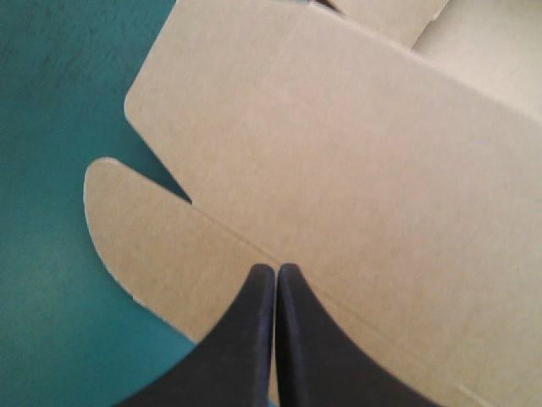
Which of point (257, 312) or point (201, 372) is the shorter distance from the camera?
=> Point (201, 372)
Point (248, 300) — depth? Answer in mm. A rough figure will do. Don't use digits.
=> Ninety-six millimetres
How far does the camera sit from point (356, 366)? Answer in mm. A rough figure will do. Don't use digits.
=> Seventy-two millimetres
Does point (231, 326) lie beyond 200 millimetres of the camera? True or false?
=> False
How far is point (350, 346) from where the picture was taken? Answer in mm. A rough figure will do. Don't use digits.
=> Seventy-nine millimetres
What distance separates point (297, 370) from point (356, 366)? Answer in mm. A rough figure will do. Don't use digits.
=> Ten millimetres
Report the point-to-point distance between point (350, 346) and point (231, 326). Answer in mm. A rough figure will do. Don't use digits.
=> Twenty-four millimetres
